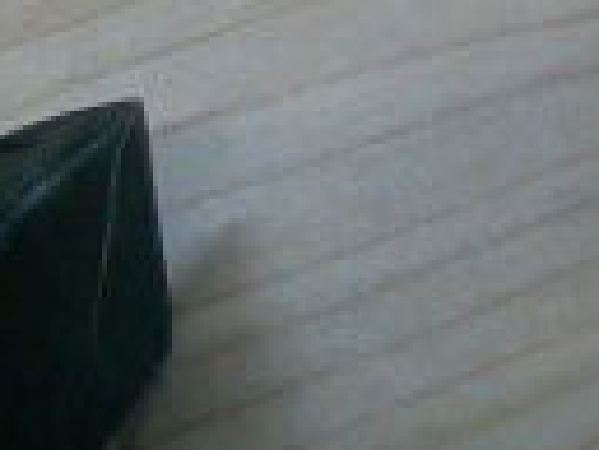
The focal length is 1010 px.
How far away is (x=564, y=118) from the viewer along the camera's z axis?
0.335 ft

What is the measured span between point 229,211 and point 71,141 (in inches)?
1.05

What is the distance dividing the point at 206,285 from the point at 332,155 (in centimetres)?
1.8

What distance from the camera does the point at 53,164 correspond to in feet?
0.261

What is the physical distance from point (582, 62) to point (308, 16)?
3.1 centimetres

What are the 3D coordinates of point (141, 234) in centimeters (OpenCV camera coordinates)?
(-1.2, 0.1, 8.8)

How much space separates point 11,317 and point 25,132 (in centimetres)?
2.0

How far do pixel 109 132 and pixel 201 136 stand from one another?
27 mm

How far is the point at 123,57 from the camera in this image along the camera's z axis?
11.5cm

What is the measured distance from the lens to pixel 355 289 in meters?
0.102

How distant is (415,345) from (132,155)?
0.105 ft

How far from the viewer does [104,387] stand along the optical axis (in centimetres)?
8.5

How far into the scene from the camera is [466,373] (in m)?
0.097

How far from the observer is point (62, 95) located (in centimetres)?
11.6

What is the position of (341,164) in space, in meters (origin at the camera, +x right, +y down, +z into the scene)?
(0.005, -0.006, 0.106)

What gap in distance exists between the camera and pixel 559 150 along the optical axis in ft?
0.332

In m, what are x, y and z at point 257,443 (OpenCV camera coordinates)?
(-0.003, 0.020, 0.100)

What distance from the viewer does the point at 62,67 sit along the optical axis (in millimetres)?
116
